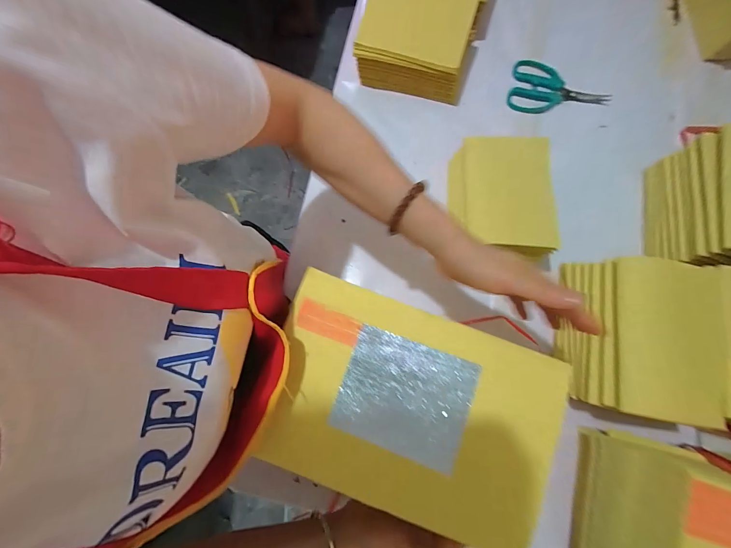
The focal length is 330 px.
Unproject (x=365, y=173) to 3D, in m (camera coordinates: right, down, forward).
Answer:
(0.000, -0.095, 0.307)

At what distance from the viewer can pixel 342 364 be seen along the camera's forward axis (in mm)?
281

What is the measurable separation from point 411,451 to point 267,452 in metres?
0.115

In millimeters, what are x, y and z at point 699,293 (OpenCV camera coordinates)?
(336, 20, 328)

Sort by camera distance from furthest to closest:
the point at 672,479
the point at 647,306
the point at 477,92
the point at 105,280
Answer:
the point at 477,92
the point at 647,306
the point at 672,479
the point at 105,280

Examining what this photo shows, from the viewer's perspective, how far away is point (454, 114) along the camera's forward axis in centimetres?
53.9

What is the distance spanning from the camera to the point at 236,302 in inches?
8.44

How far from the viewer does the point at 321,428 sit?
0.869 feet

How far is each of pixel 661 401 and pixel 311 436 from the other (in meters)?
0.354

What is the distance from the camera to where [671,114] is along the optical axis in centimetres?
52.6

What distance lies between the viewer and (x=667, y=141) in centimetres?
52.2

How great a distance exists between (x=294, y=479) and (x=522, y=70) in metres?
0.706

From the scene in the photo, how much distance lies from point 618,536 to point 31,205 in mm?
494

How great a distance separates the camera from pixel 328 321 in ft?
0.939

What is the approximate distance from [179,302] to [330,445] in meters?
0.163

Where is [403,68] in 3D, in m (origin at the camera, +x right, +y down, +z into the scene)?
(0.057, -0.309, 0.490)

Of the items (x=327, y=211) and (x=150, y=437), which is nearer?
(x=150, y=437)

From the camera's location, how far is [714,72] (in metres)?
0.538

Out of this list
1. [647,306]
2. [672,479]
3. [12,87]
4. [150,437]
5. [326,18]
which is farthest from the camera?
[326,18]

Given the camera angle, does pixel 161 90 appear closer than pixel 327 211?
Yes

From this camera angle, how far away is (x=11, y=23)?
0.110 m
